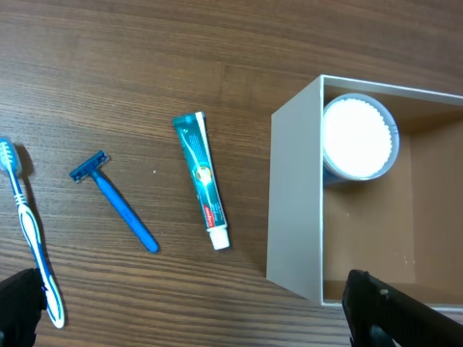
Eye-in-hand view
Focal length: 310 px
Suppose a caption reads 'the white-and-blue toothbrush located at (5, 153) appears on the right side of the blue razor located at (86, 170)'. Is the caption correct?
No.
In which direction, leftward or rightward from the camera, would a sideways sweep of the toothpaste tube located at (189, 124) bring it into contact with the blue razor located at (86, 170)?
Leftward.
